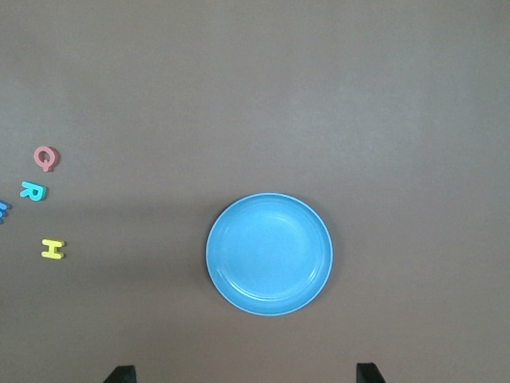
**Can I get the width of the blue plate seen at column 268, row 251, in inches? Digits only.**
7.7

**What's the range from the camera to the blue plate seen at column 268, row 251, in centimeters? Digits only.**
59.5

